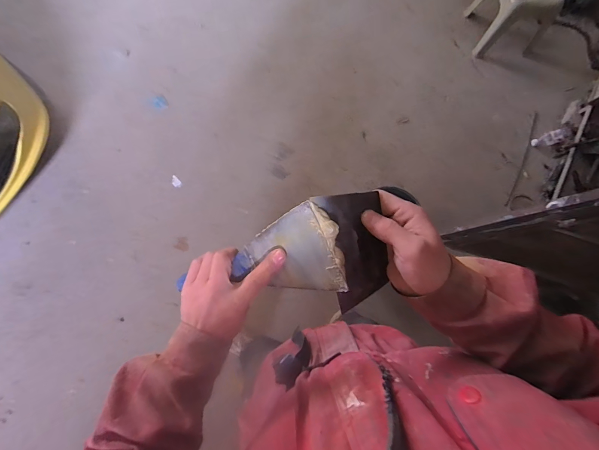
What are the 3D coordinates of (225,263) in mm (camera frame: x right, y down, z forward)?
(-83, 42, 344)

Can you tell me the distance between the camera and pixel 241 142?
161.5 cm

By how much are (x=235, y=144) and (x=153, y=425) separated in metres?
1.450

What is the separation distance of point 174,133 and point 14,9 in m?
1.283

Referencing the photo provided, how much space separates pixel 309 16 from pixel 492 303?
189.3 cm

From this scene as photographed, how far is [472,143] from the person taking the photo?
174.1cm

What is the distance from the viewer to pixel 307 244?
308 mm

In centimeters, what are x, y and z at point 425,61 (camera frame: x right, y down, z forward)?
(71.2, -92.8, 177.2)

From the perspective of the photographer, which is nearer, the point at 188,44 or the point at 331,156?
the point at 331,156

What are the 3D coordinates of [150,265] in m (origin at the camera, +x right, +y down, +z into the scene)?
(-0.707, 0.190, 1.452)

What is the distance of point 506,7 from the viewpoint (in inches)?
62.61

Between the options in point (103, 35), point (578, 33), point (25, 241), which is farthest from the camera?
point (578, 33)

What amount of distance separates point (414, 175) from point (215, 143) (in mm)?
1105

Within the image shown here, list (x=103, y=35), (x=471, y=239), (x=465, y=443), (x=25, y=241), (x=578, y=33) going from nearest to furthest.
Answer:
(x=465, y=443), (x=471, y=239), (x=25, y=241), (x=103, y=35), (x=578, y=33)

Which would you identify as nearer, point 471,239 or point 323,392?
point 323,392

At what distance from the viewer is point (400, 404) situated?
311 mm

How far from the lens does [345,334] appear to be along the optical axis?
23.79 inches

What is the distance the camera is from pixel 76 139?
4.969 feet

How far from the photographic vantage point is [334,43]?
5.651 feet

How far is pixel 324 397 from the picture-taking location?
1.201 feet

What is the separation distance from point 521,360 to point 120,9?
7.655ft

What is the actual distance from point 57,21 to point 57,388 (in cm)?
193.5

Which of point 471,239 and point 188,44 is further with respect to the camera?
point 188,44
